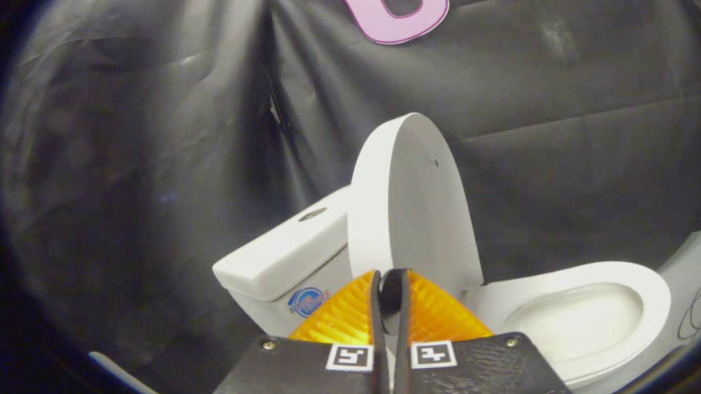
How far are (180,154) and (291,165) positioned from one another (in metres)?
0.313

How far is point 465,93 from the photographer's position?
55.9cm

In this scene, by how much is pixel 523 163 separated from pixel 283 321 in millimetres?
626

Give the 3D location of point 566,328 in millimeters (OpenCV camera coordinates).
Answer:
(382, 306, 314)

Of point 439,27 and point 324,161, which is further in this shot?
point 324,161

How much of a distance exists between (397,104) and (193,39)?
679 millimetres

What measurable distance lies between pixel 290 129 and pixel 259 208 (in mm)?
281

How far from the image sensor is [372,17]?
1.928 ft

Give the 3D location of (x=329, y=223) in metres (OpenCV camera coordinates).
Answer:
(-0.024, 0.035, 0.301)

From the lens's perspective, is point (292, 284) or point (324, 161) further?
point (324, 161)

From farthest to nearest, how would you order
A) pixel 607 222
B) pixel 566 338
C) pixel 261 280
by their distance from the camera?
pixel 607 222 > pixel 566 338 > pixel 261 280

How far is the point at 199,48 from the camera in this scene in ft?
1.878

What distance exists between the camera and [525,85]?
1.529 ft

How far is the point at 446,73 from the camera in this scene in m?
0.563

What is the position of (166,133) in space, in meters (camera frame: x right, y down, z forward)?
(-0.484, -0.164, 0.545)

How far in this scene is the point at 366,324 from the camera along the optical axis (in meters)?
0.094

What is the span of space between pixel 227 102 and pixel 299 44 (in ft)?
1.032

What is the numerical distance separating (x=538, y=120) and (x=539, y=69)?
0.476 feet

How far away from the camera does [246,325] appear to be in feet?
1.934

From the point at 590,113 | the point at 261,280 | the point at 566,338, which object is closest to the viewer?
the point at 261,280

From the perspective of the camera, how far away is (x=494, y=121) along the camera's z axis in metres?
0.548

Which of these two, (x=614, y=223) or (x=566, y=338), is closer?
(x=566, y=338)

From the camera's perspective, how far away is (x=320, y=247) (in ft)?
0.914
